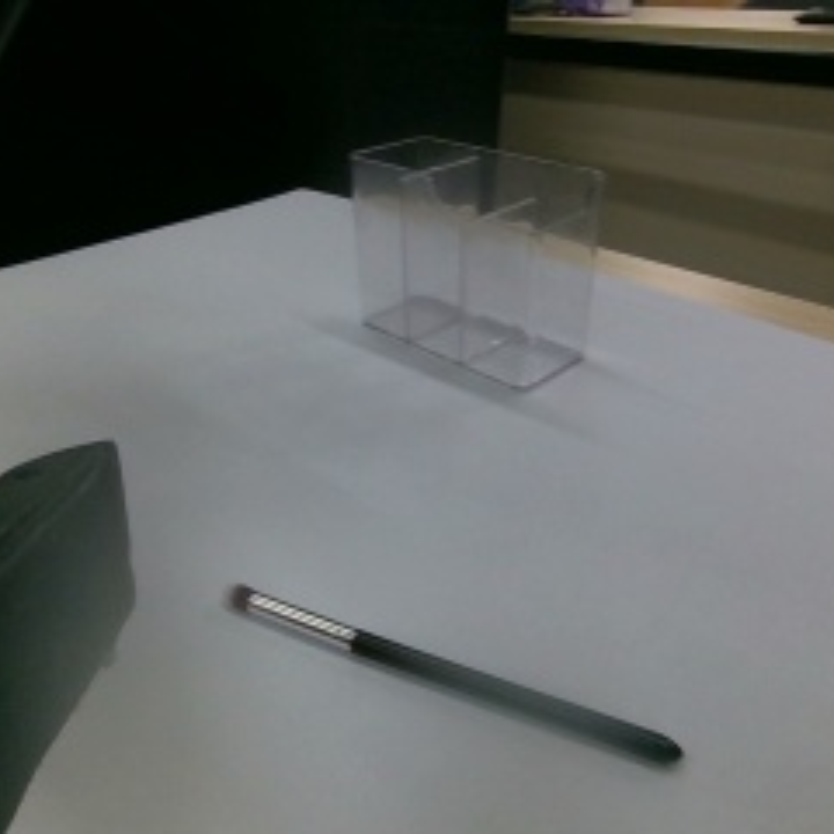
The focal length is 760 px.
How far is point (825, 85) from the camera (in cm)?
98.5
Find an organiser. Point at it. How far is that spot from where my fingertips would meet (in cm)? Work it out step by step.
Where the fingertips would meet: at (486, 460), depth ≈ 11.2 cm
Organiser: at (446, 234), depth ≈ 37.5 cm
Ahead = object depth − fingertip depth = 37.5 − 11.2 = 26.3 cm
Right of the fingertips ≈ 0.1 cm
Down from the fingertips ≈ -9.6 cm
Distance = √(ahead² + right² + down²) = √(26.3² + 0.1² + (-9.6)²) = 28.0 cm
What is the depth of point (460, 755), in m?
0.212
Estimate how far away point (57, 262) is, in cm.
56.3
